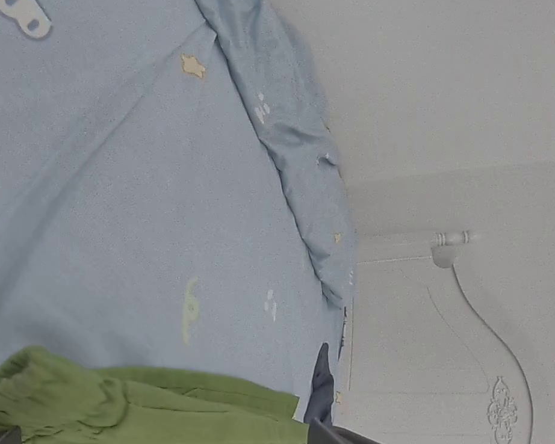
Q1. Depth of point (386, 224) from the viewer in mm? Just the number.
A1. 1578

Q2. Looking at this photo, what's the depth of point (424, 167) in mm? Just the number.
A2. 1749

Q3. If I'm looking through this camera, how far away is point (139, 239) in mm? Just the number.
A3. 185

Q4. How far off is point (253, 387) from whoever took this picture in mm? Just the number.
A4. 318

